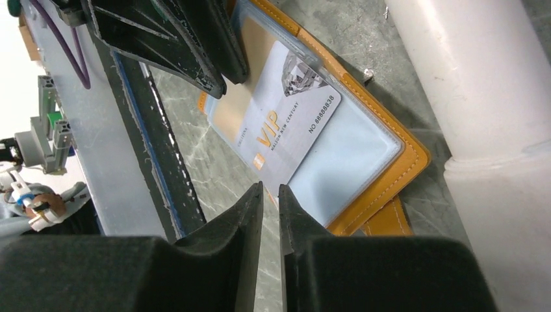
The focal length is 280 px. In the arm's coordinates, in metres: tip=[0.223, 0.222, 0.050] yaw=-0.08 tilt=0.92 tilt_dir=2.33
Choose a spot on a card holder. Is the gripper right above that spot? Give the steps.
Card holder: at (343, 191)
Where the gripper would land: (304, 175)
Gap right in the image ≈ 0.028 m
Gap up in the image ≈ -0.001 m
Image right, in the arm's axes = (cos(yaw), sin(yaw)) = (cos(-0.08), sin(-0.08)) = (0.997, -0.080)
Image up, in the arm's axes = (-sin(yaw), cos(yaw)) = (0.080, 0.997)
Move = gap right × image right + gap up × image up = 0.028 × (0.997, -0.080) + (-0.001) × (0.080, 0.997) = (0.028, -0.003) m
Goal = tip + move = (0.223, 0.222) + (0.028, -0.003) = (0.251, 0.219) m
Distance to move = √(0.028² + (-0.003)²) = 0.028 m
Lined up (within 0.02 m)? 0.028 ≥ 0.02, so no
